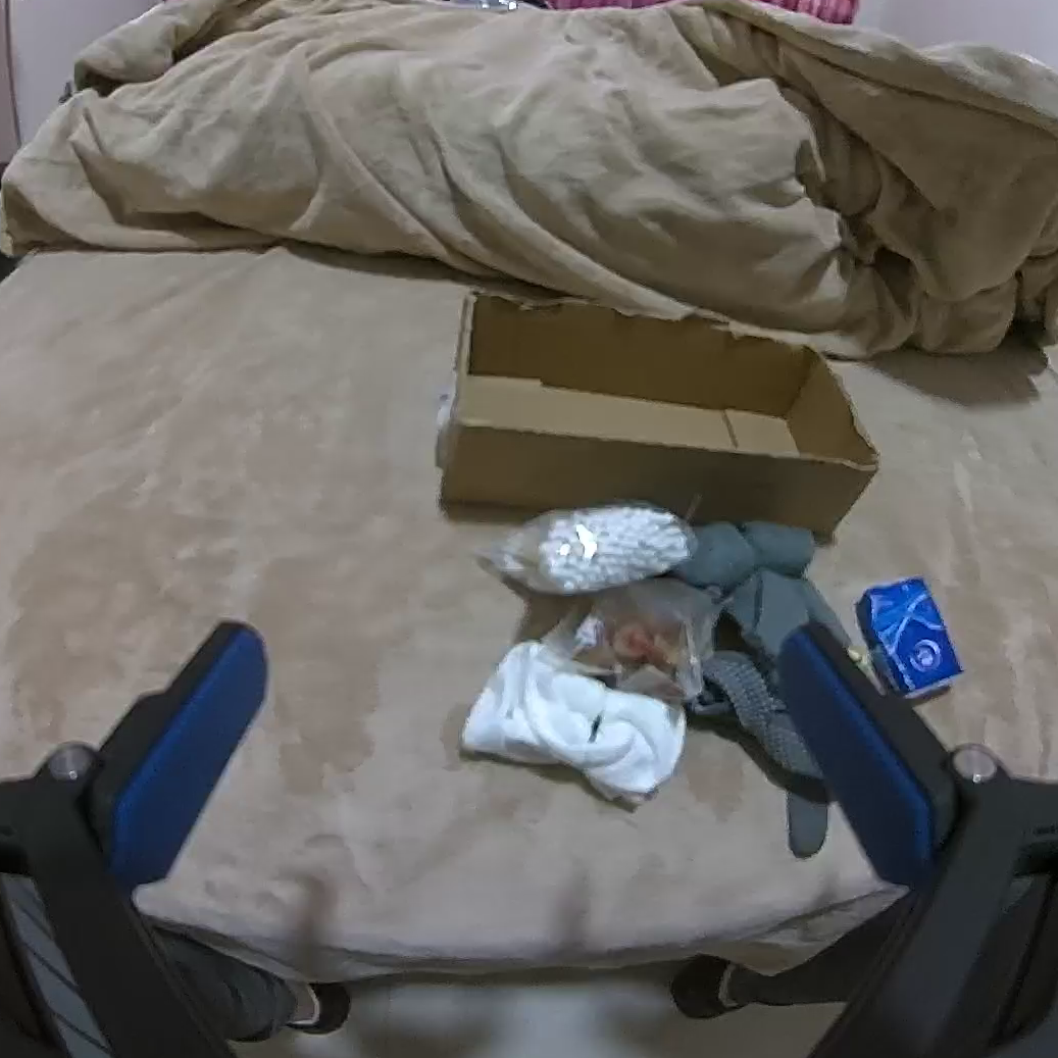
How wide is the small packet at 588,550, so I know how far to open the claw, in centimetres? It's about 3.6 centimetres across.
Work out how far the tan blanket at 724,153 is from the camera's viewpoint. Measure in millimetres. Approximately 454 millimetres.
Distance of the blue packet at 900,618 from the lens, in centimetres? The depth is 31.8 centimetres.
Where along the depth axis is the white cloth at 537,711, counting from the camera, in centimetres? Roughly 24.9 centimetres from the viewpoint.
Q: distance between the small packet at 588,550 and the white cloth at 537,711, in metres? Somewhere around 0.072 metres.
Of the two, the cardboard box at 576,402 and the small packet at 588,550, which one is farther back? The cardboard box is further.
